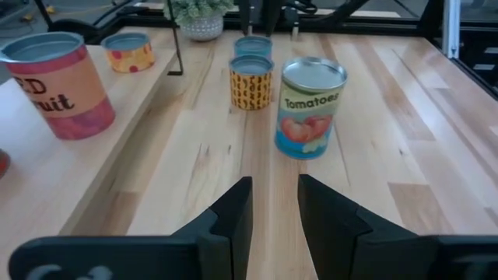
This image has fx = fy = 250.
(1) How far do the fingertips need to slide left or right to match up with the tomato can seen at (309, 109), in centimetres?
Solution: right 4.8 centimetres
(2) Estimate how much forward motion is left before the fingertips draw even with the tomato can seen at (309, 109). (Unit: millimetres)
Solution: 154 millimetres
